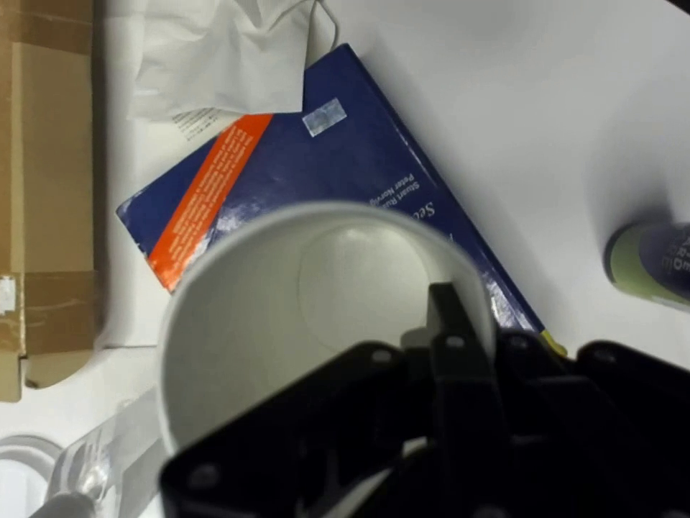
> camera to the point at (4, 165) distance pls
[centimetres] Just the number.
32.7
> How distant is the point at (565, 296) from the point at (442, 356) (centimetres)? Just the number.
28.1
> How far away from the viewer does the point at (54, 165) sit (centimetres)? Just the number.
33.7
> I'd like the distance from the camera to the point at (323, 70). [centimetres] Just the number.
32.5
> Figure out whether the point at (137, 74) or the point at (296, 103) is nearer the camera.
point at (296, 103)
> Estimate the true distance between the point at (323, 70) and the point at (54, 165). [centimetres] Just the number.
18.0
